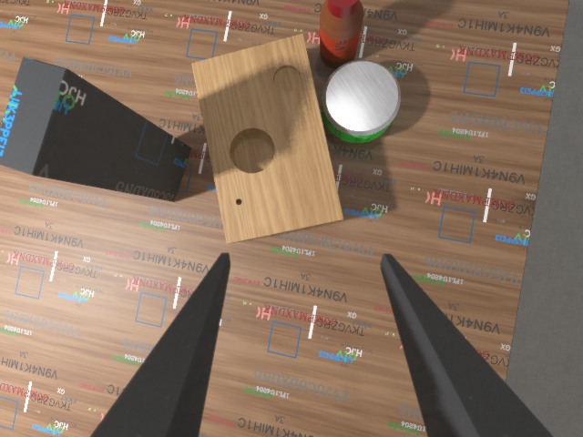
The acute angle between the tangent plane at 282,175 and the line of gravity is 90°.
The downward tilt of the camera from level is 84°.
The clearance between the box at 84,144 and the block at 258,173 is 38 millimeters.
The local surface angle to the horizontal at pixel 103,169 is 90°.
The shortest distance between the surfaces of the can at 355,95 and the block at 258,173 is 6 millimeters.
